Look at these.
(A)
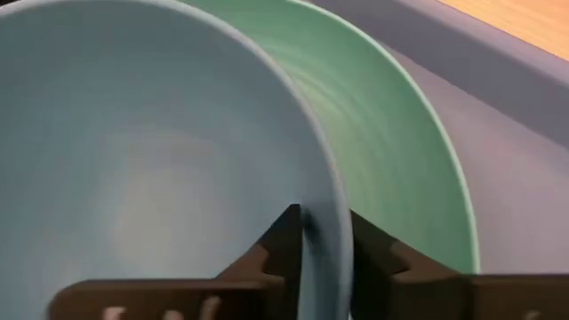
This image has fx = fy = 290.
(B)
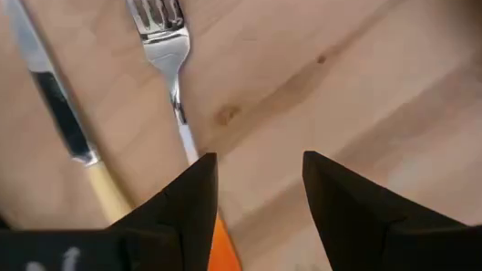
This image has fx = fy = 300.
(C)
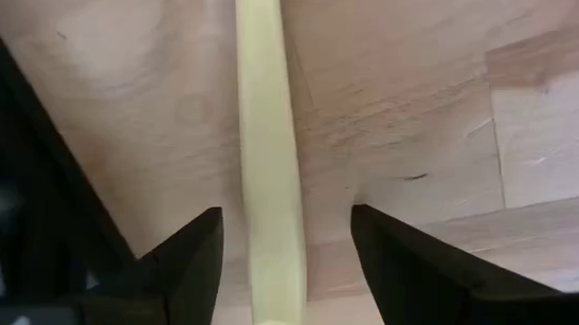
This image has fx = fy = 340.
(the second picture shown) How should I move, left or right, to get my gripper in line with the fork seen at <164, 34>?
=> left
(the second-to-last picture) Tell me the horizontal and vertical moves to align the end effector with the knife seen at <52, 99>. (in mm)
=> 119 millimeters left / 0 millimeters up
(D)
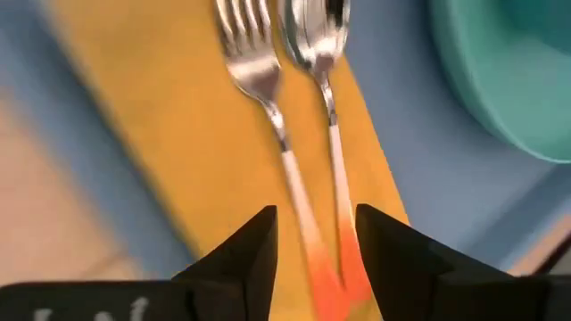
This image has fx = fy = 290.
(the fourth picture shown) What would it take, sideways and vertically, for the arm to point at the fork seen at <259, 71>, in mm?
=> 24 millimeters left / 49 millimeters up
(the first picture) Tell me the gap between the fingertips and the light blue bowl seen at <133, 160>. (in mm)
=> 85 millimeters
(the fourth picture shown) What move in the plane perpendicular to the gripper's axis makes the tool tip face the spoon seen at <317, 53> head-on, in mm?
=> 4 millimeters right / 58 millimeters up
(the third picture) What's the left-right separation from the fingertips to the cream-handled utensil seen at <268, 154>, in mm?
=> 6 millimeters left
